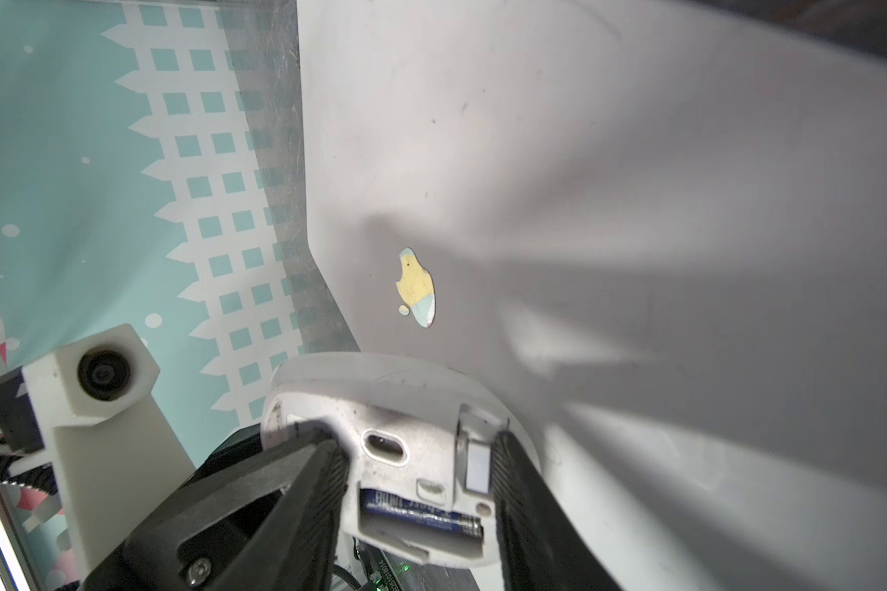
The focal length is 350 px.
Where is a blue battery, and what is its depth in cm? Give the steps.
Position in the image: (379, 503)
Edge pixels: (359, 498), (482, 527)
Apparent size = √((482 - 359)² + (527 - 498)²) = 126 px
Physical size ≈ 4.2 cm
Depth = focal length × physical size / apparent size = 350 × 4.2 / 126 = 11.7 cm
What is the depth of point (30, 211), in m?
0.459
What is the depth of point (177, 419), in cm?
54.2
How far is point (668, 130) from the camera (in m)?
0.061
